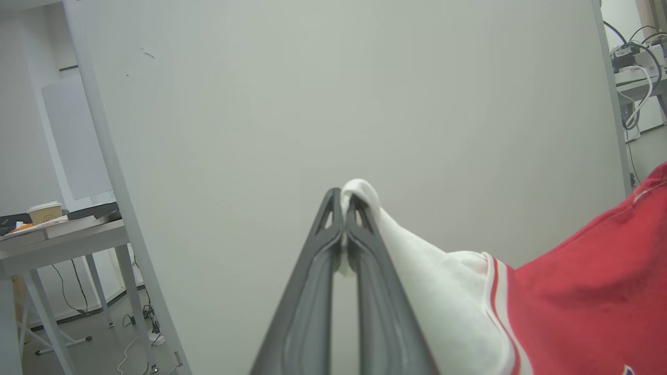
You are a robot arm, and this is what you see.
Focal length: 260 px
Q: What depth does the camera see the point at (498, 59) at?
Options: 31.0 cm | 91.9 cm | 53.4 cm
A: 53.4 cm
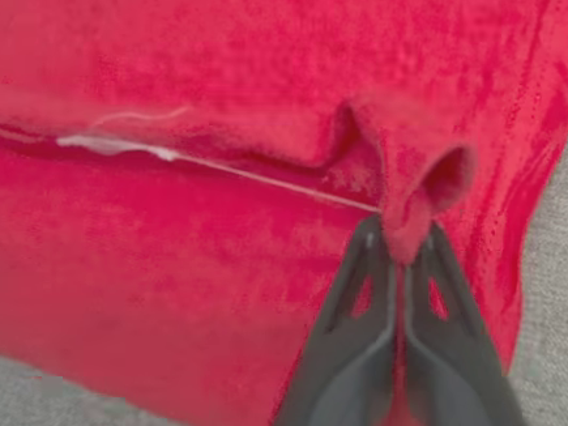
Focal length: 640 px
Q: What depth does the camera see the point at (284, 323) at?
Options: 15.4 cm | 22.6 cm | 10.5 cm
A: 15.4 cm
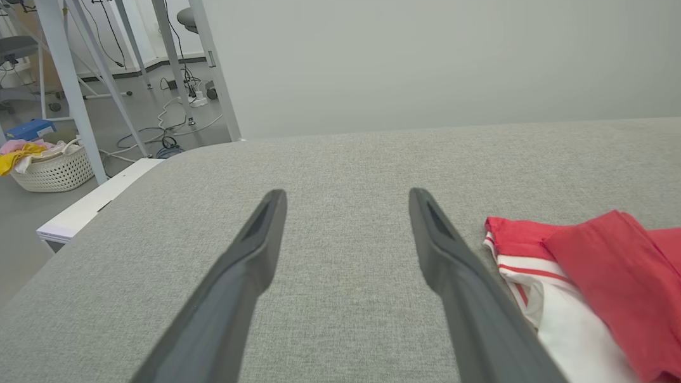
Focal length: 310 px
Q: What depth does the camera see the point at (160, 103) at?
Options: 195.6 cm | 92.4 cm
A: 195.6 cm
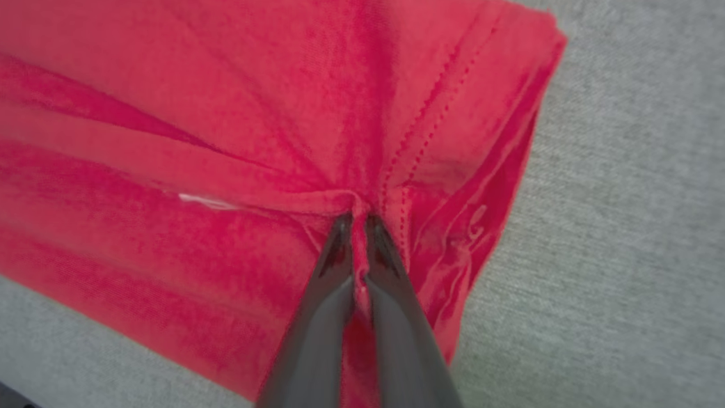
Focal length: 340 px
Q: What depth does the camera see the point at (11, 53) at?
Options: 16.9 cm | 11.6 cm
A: 11.6 cm
